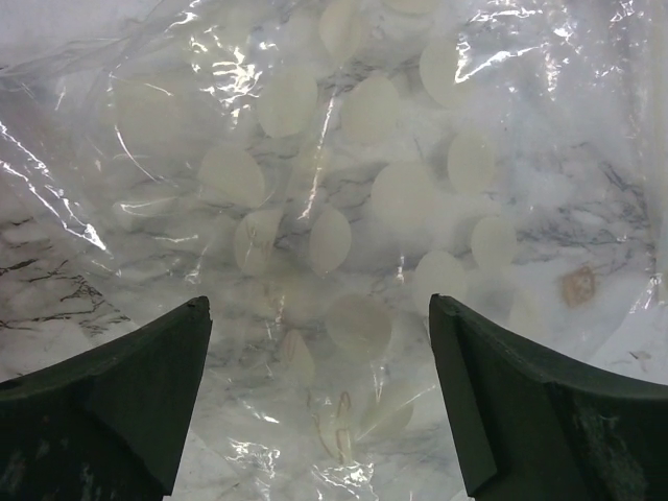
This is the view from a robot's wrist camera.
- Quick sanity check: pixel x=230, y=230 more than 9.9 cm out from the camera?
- yes
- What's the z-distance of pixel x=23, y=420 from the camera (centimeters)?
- 6.0 cm
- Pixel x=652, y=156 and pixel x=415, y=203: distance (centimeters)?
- 12.7 cm
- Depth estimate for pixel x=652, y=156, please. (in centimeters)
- 20.7 cm
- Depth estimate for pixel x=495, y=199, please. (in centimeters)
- 20.3 cm
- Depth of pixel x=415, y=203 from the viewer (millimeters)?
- 199 mm
